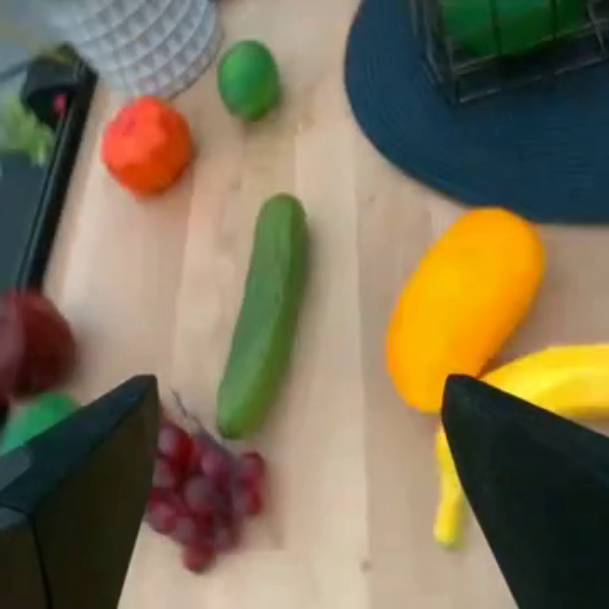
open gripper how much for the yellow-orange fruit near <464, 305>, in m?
0.054 m.

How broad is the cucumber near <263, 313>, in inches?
1.4 in.

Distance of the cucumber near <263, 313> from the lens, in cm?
33.0 cm.

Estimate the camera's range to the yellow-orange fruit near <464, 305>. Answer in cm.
25.7 cm.

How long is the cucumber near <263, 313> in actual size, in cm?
15.9 cm.

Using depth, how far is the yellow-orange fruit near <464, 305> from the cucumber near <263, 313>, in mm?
118 mm.

